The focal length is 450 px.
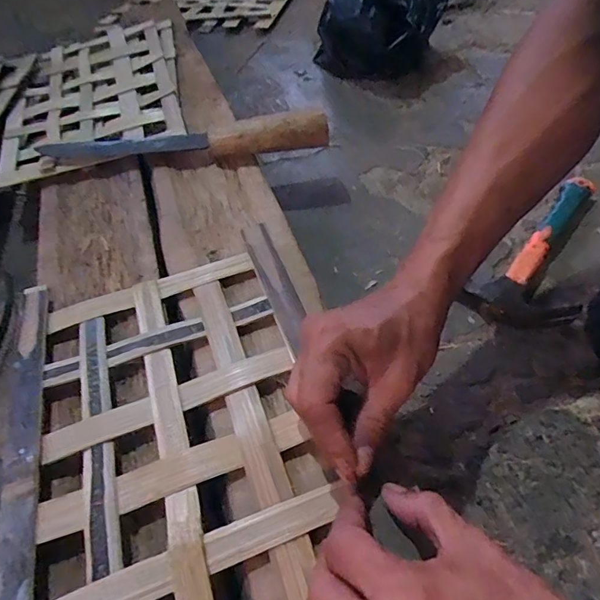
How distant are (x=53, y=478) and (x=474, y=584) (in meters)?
0.261

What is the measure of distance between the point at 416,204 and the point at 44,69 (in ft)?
1.901

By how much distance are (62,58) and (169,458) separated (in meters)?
0.670

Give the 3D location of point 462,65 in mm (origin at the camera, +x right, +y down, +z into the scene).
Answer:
(263, -379, 724)

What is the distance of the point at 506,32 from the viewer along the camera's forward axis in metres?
0.795

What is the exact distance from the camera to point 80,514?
0.276m

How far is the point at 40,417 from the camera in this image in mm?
319

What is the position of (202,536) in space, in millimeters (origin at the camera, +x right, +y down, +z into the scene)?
(-56, 135, 262)

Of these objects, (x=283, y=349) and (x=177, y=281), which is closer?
(x=283, y=349)

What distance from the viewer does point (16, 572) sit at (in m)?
0.253

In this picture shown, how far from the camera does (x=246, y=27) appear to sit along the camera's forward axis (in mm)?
866

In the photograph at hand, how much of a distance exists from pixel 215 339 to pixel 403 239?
0.239 m

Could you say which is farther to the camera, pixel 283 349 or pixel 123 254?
pixel 123 254

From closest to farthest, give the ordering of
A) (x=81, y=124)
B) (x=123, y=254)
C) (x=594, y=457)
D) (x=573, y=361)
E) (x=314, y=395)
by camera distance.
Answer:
(x=314, y=395) < (x=594, y=457) < (x=573, y=361) < (x=123, y=254) < (x=81, y=124)

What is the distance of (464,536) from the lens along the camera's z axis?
8.83 inches

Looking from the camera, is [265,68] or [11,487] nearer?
[11,487]

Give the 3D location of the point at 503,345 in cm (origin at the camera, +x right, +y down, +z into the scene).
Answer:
(17.6, 3.9, 39.5)

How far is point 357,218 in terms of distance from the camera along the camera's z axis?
0.515 m

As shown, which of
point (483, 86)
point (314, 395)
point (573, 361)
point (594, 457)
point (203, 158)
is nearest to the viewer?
point (314, 395)

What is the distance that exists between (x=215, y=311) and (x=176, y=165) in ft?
0.710

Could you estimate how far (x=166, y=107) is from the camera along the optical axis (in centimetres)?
55.8

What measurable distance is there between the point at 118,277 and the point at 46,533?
21.8 centimetres

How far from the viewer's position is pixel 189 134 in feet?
1.706
